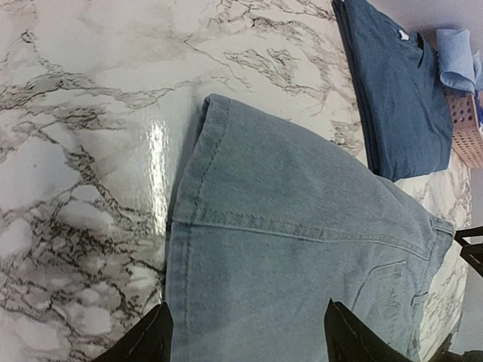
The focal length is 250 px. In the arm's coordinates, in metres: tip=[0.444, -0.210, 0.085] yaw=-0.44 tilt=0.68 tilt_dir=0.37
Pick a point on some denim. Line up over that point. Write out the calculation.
Denim: pixel (285, 226)
Spot straight below the gripper: (194, 272)
Offset right in the picture ≈ 0.070 m
Offset up in the picture ≈ 0.025 m
Picture right, in the arm's axes = (cos(yaw), sin(yaw)) = (cos(-0.44), sin(-0.44)) = (0.905, -0.426)
Picture up, in the arm's axes = (-sin(yaw), cos(yaw)) = (0.426, 0.905)
Move = offset right · picture right + offset up · picture up = 0.070 · (0.905, -0.426) + 0.025 · (0.426, 0.905) = (0.074, -0.007) m
Target = tip + move = (0.444, -0.210) + (0.074, -0.007) = (0.518, -0.217) m
Length of the move = √(0.074² + (-0.007)²) = 0.074 m
Lined up to begin with (within 0.02 m)? 0.074 ≥ 0.02, so no
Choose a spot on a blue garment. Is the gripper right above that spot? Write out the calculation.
Blue garment: pixel (393, 64)
Spot straight below the gripper: (194, 272)
Offset right in the picture ≈ 0.241 m
Offset up in the picture ≈ 0.211 m
Picture right, in the arm's axes = (cos(yaw), sin(yaw)) = (cos(-0.44), sin(-0.44)) = (0.905, -0.426)
Picture up, in the arm's axes = (-sin(yaw), cos(yaw)) = (0.426, 0.905)
Move = offset right · picture right + offset up · picture up = 0.241 · (0.905, -0.426) + 0.211 · (0.426, 0.905) = (0.308, 0.088) m
Target = tip + move = (0.444, -0.210) + (0.308, 0.088) = (0.752, -0.122) m
Length of the move = √(0.308² + 0.088²) = 0.320 m
Lined up (within 0.02 m)? 0.320 ≥ 0.02, so no
